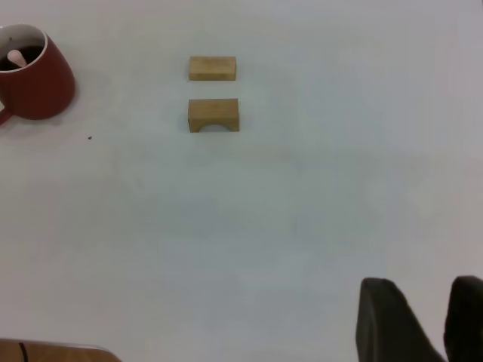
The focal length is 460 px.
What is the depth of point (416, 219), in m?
0.529
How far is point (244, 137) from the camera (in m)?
0.585
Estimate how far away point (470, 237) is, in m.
0.519
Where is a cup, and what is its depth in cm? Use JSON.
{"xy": [38, 87], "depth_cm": 55.1}
